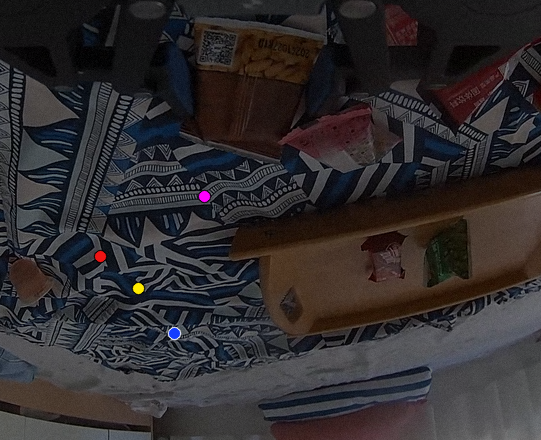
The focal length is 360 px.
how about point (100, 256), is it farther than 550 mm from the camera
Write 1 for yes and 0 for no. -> 0
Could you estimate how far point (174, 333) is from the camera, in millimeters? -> 453 mm.
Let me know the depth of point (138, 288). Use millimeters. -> 337 mm.
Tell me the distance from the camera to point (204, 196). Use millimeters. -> 230 mm.
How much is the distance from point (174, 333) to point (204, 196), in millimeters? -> 291 mm.
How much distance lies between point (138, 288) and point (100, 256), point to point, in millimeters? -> 70 mm.
